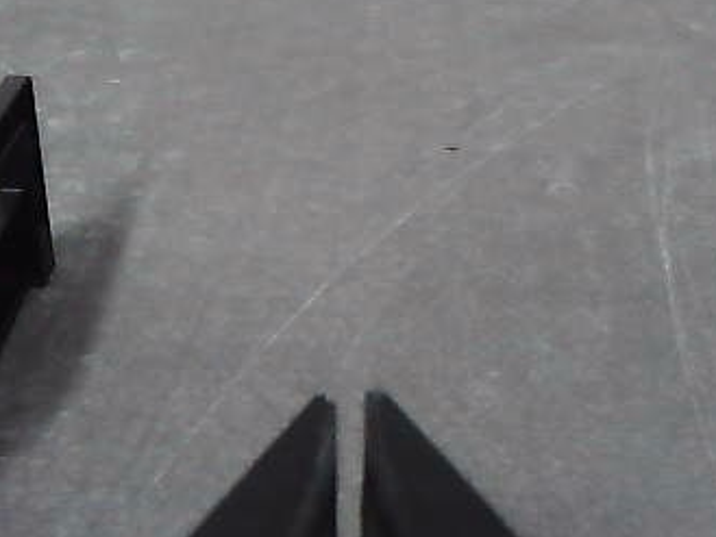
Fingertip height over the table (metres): 0.128
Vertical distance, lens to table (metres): 0.217
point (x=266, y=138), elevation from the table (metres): 0.000
